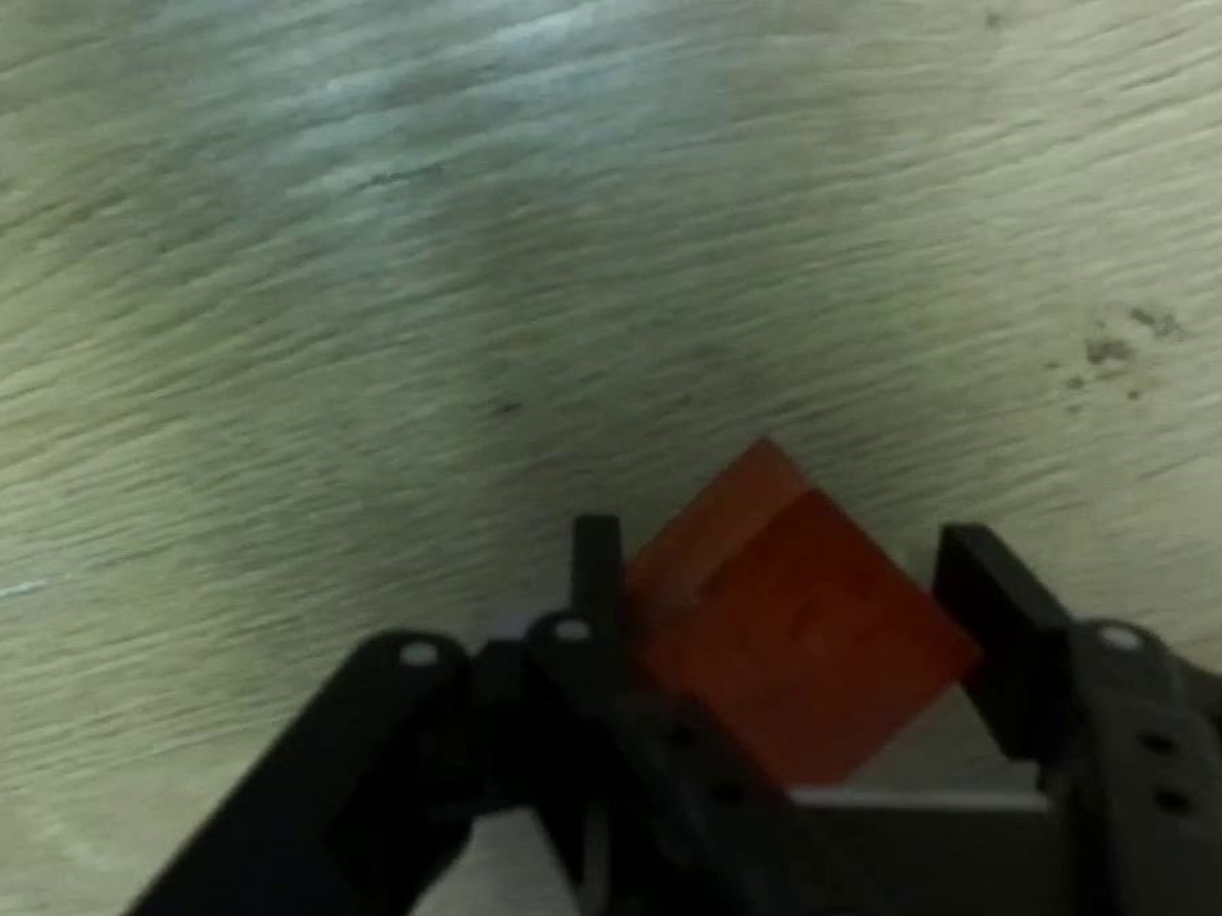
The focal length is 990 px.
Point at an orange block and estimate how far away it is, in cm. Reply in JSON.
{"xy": [811, 621], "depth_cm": 14.9}
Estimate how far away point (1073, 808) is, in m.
0.097
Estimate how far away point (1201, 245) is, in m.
0.182
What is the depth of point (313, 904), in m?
0.081
